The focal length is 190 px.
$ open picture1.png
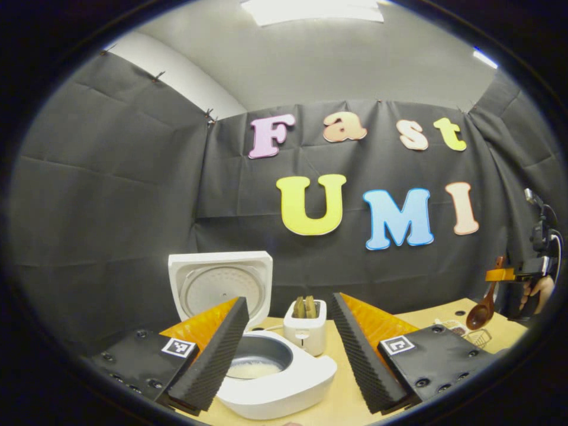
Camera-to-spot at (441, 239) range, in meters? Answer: 0.418 meters
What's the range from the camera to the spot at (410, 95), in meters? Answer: 1.511 meters
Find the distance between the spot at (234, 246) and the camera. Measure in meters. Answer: 0.666 meters
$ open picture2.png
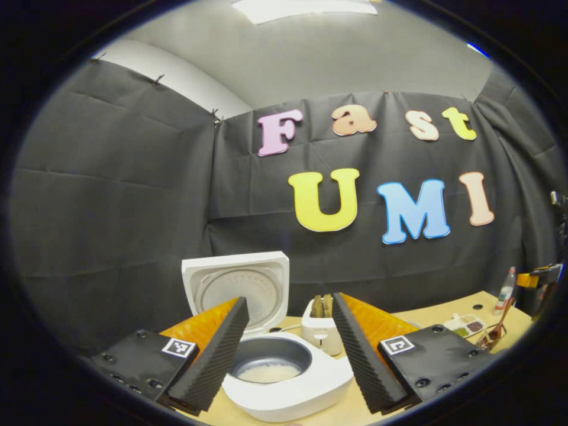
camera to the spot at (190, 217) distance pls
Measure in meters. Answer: 0.778 meters
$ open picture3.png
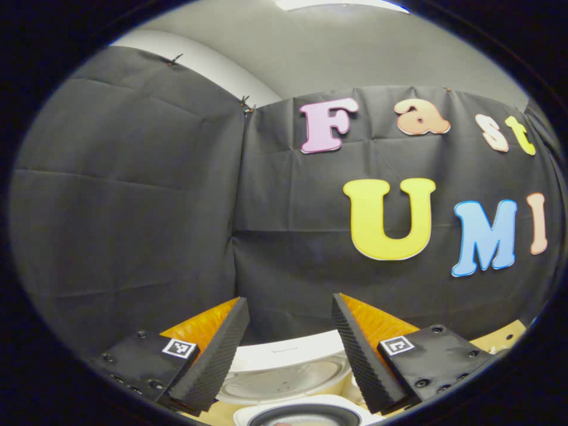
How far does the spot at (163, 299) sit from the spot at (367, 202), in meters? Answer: 0.769 meters
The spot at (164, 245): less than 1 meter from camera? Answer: Yes
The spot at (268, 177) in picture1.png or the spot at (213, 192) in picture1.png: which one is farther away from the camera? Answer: The spot at (213, 192) in picture1.png
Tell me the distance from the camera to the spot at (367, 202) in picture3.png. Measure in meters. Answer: 0.545 meters
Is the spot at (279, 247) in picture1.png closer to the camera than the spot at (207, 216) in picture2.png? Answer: Yes
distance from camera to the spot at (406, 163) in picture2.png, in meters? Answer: 0.459 meters
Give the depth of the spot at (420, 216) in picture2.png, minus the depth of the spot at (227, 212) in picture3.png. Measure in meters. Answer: -0.348 meters
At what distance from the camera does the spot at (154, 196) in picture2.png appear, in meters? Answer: 0.631 meters
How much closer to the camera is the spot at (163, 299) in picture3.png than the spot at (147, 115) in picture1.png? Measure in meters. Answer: 0.095 meters
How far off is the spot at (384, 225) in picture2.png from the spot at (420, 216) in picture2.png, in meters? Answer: 0.117 meters
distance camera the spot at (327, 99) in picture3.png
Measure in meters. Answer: 0.609 meters
